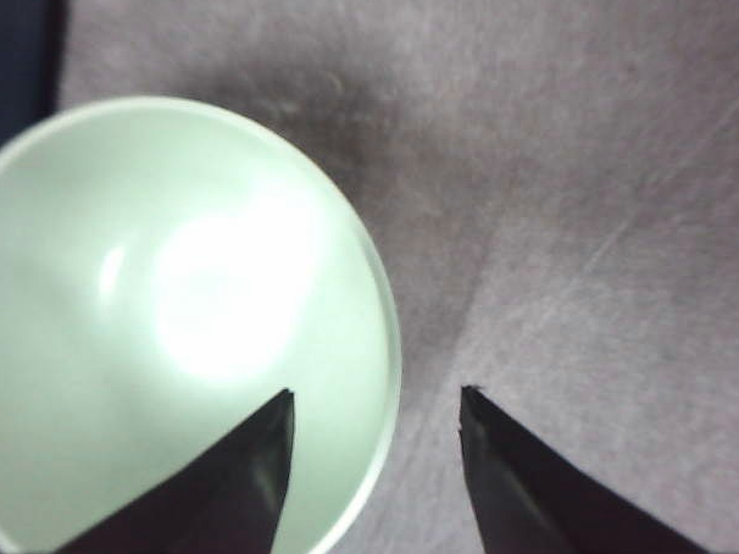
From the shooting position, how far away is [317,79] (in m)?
0.190

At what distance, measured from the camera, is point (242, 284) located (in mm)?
198

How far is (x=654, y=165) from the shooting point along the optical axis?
6.86 inches

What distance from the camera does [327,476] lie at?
158 mm

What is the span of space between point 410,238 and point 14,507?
5.77 inches

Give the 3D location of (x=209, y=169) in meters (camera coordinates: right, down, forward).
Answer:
(-0.051, -0.034, 0.176)

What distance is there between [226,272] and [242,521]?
0.399 feet

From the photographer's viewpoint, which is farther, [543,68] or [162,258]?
[162,258]

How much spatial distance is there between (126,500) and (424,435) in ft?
0.336

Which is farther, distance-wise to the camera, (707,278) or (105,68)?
(105,68)

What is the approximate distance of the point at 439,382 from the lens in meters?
0.189

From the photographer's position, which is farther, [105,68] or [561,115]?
[105,68]

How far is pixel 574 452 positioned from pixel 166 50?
0.197m

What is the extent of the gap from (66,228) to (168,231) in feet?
0.107

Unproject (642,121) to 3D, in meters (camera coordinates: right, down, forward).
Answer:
(0.086, -0.049, 0.174)

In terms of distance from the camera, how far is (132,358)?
207 millimetres

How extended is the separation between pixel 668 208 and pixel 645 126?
0.027 meters

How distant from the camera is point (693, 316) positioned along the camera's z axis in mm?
175

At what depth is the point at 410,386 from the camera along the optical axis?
0.191 metres

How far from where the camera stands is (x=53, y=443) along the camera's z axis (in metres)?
0.184

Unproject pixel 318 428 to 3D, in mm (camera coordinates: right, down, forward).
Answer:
(-16, 48, 174)
